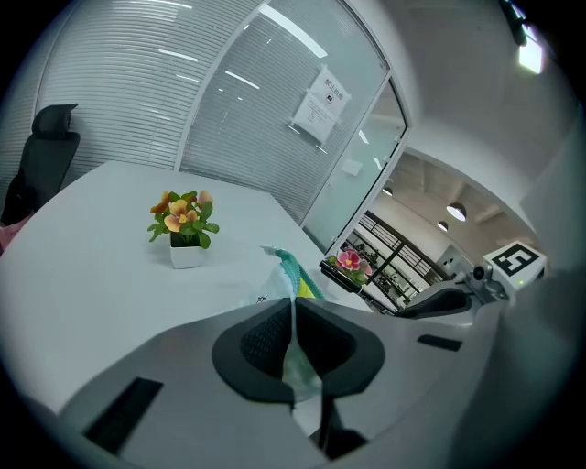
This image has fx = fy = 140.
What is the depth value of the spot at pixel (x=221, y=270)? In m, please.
0.281 m

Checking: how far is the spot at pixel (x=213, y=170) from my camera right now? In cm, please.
70.1 cm

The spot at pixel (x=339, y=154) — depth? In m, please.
1.090 m

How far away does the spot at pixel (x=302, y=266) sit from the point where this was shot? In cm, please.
43.8 cm

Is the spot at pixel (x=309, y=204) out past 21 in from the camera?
Yes

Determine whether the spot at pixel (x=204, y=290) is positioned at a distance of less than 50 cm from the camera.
Yes

